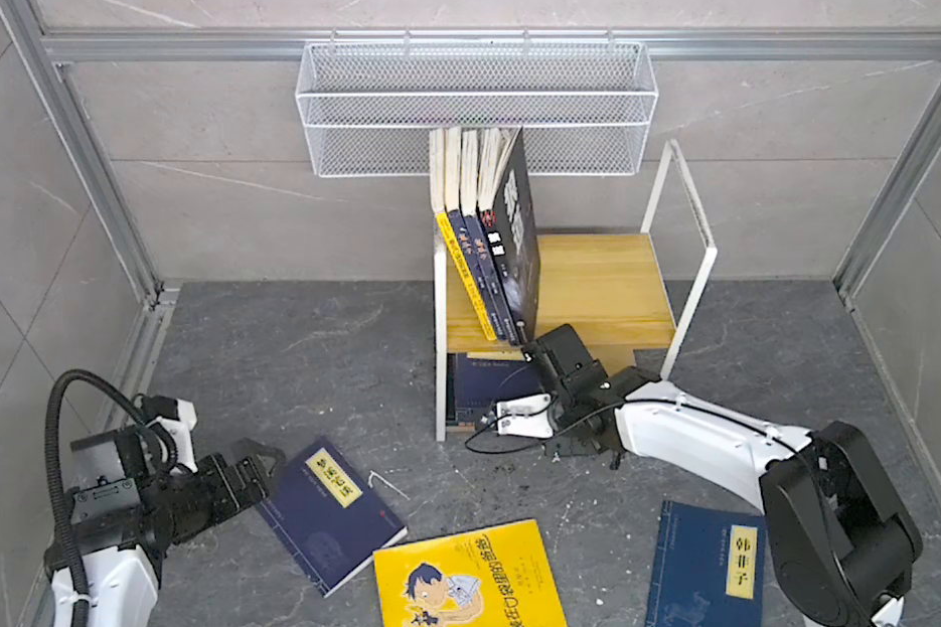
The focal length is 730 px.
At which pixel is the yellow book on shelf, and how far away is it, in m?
(437, 143), 0.802 m
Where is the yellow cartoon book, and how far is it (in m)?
(444, 602), 0.874 m
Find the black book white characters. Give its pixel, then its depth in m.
(507, 217), 0.802 m
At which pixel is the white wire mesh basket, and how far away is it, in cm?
(353, 109), 91.3 cm
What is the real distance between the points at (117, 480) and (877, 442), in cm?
98.0
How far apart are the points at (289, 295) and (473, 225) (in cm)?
57.5
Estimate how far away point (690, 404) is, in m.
0.655
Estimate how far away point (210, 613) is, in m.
0.885
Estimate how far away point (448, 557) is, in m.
0.909
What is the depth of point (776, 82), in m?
1.002
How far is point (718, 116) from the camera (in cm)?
104.2
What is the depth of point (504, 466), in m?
1.012
